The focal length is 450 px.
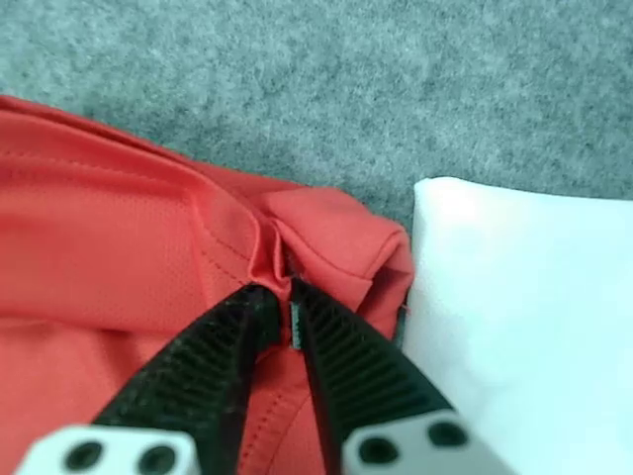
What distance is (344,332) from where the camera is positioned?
10.5 cm

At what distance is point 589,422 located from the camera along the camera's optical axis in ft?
0.40

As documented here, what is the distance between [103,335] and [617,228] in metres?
0.14

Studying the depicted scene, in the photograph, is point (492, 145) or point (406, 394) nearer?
point (406, 394)

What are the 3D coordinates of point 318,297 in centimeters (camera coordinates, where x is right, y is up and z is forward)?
(0.2, -1.7, 11.6)

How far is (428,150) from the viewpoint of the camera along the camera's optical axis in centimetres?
13.7

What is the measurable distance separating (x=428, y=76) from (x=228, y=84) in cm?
5.9

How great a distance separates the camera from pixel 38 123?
11.1cm

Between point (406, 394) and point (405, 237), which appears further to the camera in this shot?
point (405, 237)

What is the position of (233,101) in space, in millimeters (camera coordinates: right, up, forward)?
(-22, 38, 132)

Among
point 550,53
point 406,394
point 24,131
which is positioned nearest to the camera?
point 406,394

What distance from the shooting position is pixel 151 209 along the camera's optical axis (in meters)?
0.12

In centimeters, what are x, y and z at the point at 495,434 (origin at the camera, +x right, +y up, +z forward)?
(4.9, -5.4, 12.1)

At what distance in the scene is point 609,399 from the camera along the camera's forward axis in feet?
0.40

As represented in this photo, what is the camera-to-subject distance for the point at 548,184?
0.14 m

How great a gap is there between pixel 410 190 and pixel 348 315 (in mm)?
48

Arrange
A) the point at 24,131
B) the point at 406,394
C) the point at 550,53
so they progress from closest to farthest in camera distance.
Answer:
the point at 406,394 → the point at 24,131 → the point at 550,53

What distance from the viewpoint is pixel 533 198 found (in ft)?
0.40

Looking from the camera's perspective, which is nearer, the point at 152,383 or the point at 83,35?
the point at 152,383

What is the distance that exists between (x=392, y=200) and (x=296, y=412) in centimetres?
6.9

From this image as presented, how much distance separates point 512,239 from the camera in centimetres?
11.9
